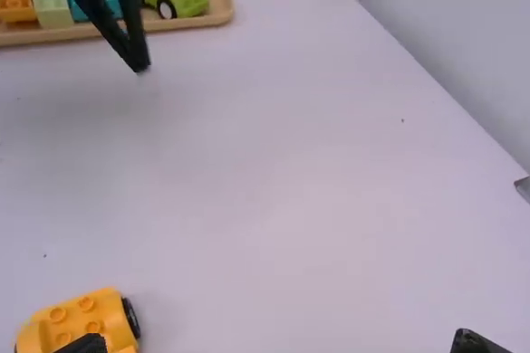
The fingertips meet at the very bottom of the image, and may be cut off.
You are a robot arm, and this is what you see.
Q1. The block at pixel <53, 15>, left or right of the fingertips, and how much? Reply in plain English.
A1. Relative to the jaws, the side-to-side position of the block at pixel <53, 15> is 229 millimeters to the left.

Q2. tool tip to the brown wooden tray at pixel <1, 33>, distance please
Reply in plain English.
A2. The brown wooden tray at pixel <1, 33> lies roughly 429 millimeters from the fingertips.

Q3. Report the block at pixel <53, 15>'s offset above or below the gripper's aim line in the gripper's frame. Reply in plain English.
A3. The up/down offset of the block at pixel <53, 15> from the tool axis, in the gripper's frame, is 105 millimeters up.

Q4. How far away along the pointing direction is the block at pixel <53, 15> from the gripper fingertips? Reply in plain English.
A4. Along where the gripper points, the separation between its tips and the block at pixel <53, 15> is 345 millimeters.

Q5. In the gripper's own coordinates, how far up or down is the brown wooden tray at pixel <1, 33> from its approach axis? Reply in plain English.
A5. The up/down move of the end effector in its own frame that lines it up with the brown wooden tray at pixel <1, 33> is 87 millimeters up.

